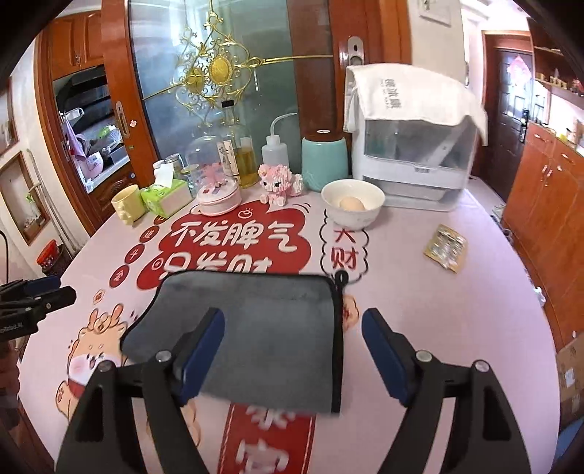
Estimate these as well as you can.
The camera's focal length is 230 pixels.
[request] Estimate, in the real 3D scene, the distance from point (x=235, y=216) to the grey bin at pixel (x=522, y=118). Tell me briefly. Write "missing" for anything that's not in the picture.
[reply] missing
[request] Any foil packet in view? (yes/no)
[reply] Yes.
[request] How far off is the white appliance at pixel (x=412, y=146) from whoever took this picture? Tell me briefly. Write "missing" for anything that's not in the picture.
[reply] About 0.338m.
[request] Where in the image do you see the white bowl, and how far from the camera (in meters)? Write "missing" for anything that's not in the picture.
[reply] (x=354, y=219), 0.359m
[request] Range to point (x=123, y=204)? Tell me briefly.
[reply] 0.456m, roughly.
